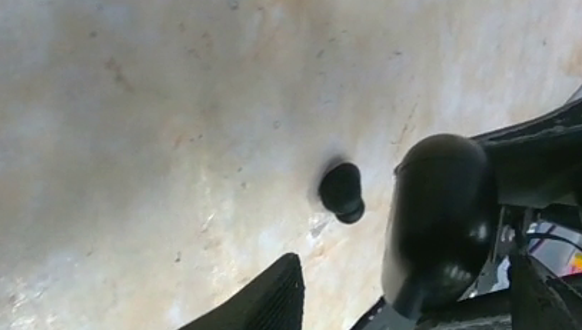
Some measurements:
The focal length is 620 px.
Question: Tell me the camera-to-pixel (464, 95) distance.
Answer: 32.9 centimetres from the camera.

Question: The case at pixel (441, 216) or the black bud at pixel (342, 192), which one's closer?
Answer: The case is closer to the camera.

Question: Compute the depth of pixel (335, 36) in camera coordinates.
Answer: 21.7 centimetres, roughly.

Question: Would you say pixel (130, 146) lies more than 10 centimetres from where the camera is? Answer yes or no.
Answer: Yes

